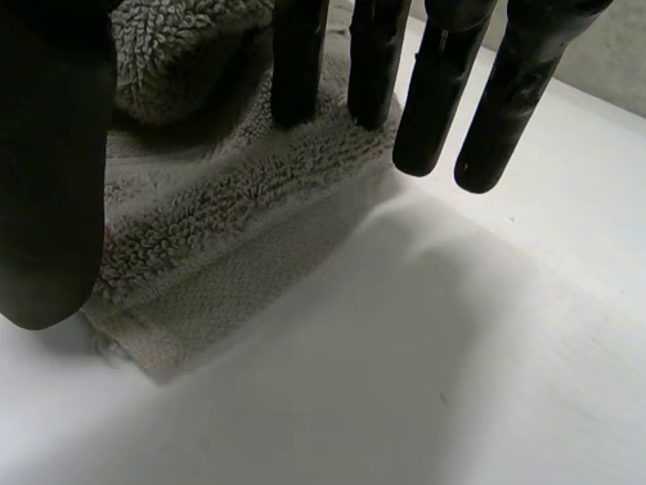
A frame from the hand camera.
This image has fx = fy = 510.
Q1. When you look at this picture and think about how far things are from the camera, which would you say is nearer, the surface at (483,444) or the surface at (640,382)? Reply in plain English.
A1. Comparing the surface at (483,444) with the surface at (640,382), the nearer to the camera is the surface at (483,444).

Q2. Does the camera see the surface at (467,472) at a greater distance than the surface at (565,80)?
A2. Nope

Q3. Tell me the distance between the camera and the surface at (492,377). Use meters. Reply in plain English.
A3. The depth of the surface at (492,377) is 0.137 metres.

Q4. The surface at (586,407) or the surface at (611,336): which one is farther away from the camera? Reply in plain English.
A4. Of the pair the surface at (586,407) and the surface at (611,336), the one farther out is the surface at (611,336).

